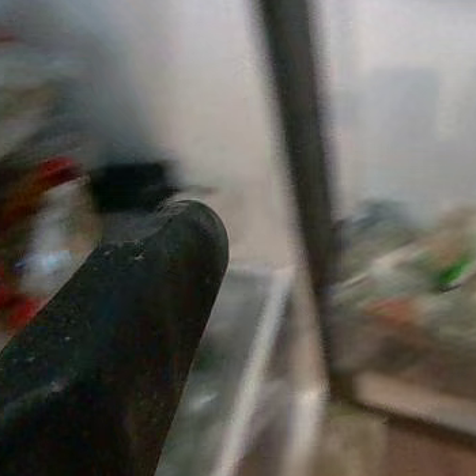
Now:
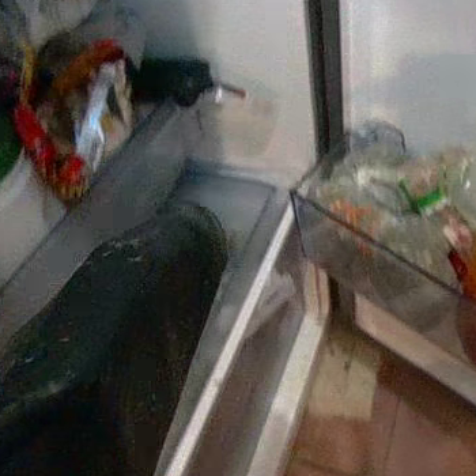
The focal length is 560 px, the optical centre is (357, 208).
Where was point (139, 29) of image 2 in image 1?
[91, 140]
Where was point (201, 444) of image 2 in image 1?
out of view
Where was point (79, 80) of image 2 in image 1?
[28, 207]
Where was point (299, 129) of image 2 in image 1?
[276, 221]
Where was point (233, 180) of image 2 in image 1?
hidden
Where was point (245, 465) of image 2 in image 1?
out of view
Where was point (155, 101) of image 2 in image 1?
[117, 212]
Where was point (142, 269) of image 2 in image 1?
on the gripper
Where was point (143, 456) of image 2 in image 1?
on the gripper
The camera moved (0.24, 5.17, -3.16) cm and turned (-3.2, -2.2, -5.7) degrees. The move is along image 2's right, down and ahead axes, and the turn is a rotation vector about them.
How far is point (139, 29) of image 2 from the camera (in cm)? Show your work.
In image 1: (91, 140)
Lens distortion: small
Corrected for the turn = (91, 140) rotated by (3.2, 2.2, 5.7) degrees = (124, 85)
Shift in y = 85 - 29 = 56 px
Pixels from centre = 85 - 208 = -123 px
Depth = (focal length * move down - pixels from centre * move ahead) / shift = (560 * 5.17 - (-123) * (-3.16)) / 56 = (2895.2 - 388.68) / 56 = 2506.52 / 56 = 44.8 cm
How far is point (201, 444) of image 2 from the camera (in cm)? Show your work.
In image 1: out of view, so can't triangulate
Depth ≈ 43.5 cm
